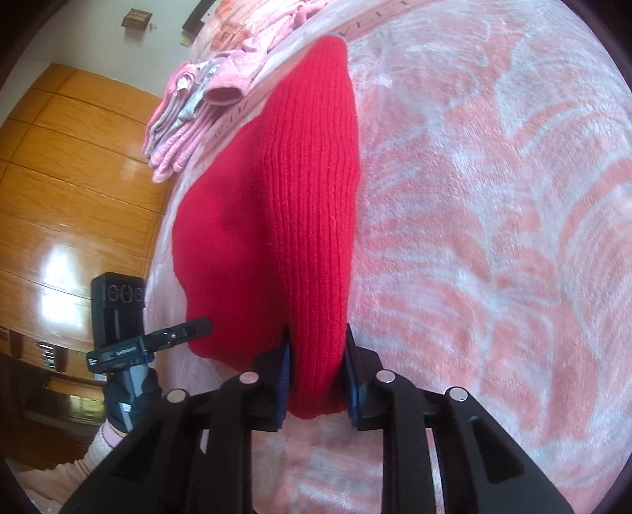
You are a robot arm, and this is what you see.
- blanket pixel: (494, 237)
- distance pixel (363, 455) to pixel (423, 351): 7.6 cm
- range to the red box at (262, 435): not found
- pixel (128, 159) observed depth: 139.4 cm
